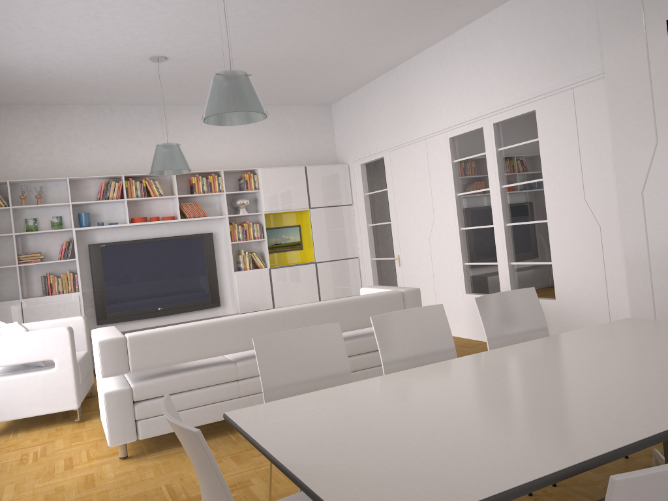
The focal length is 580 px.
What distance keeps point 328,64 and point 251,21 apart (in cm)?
182

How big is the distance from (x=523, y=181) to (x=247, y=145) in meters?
4.44

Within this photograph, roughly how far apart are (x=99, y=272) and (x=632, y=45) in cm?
656

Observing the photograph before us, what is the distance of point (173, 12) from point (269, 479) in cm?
411

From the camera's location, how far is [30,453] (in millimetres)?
4339

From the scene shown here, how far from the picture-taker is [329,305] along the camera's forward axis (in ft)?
15.2

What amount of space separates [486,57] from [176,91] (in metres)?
3.99

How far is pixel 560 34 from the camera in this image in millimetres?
5196

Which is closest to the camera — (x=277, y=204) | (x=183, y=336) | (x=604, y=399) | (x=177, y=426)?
(x=177, y=426)

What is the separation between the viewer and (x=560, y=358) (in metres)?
2.60

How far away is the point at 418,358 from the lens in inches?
124

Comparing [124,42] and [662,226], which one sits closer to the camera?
[662,226]

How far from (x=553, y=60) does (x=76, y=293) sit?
6.11 m

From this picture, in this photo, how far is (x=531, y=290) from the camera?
11.8 ft

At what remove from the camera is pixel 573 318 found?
538 cm

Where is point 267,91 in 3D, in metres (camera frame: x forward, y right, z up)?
(8.12, -0.93, 2.07)

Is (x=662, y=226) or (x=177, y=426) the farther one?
(x=662, y=226)

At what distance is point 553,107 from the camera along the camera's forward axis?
535 centimetres

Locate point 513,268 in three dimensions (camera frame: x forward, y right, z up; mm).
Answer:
(6101, 1889, -317)

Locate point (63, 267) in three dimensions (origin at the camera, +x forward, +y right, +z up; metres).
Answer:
(7.54, -3.52, -0.38)

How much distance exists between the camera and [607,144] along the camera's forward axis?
4.88 m

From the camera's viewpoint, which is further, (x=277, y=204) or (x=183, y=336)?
(x=277, y=204)

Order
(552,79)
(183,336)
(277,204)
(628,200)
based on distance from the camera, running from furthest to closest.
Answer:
(277,204) → (552,79) → (628,200) → (183,336)
